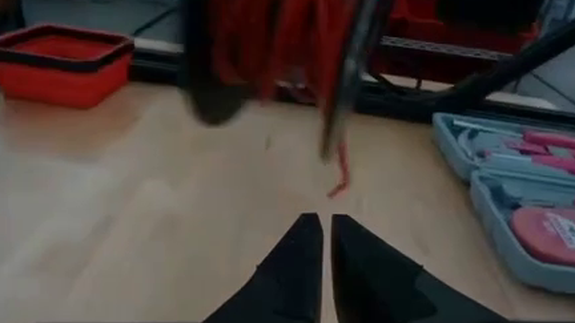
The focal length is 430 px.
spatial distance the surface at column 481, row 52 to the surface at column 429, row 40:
21.9 centimetres
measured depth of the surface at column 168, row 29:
347.8 centimetres
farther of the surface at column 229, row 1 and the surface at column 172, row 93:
the surface at column 172, row 93
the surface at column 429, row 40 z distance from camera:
175.8 centimetres
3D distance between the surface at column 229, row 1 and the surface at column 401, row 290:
6.5 centimetres
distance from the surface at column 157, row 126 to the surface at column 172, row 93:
8.9 centimetres
